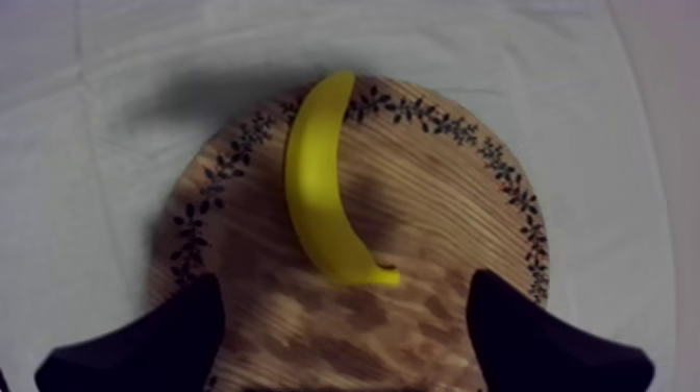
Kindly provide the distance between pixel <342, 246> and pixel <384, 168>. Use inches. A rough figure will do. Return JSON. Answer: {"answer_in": 3}
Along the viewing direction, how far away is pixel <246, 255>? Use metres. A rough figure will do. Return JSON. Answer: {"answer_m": 0.25}
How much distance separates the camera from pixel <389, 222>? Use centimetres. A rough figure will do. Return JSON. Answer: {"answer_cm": 28}
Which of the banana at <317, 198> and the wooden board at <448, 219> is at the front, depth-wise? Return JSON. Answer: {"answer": "banana"}
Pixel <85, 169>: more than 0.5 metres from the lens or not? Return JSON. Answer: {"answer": false}
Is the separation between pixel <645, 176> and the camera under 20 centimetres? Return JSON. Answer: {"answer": false}
